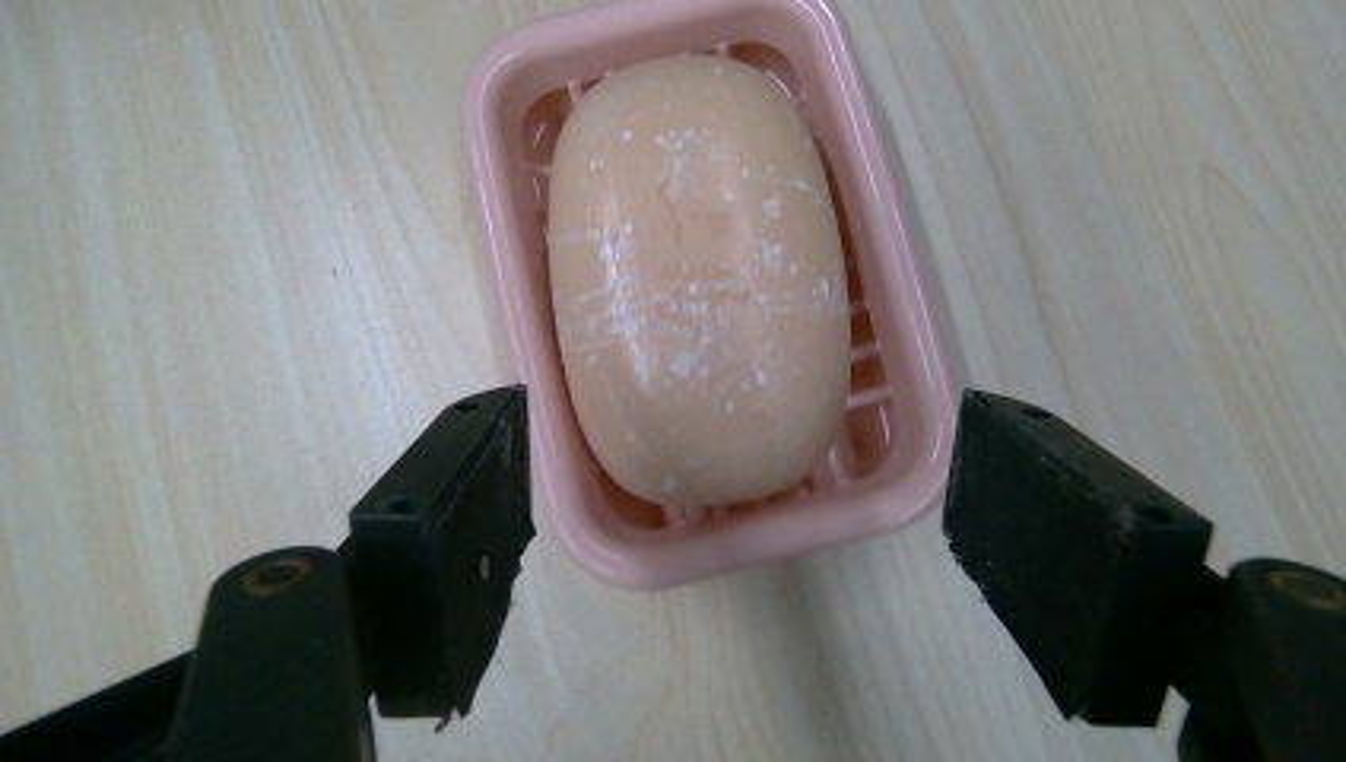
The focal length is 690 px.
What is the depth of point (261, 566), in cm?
6.6
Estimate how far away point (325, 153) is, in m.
0.179
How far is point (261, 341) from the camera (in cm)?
17.4
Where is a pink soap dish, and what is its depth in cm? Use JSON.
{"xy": [652, 547], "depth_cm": 13.0}
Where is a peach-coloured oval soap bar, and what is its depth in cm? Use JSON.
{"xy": [699, 268], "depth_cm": 12.3}
